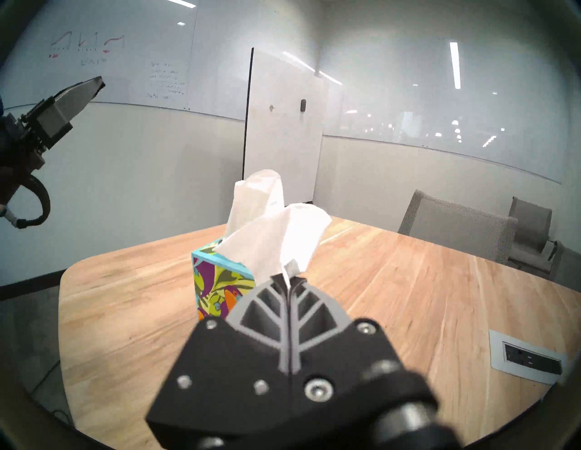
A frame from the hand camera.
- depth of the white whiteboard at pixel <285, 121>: 2.216 metres
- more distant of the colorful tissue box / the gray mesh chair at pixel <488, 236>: the gray mesh chair
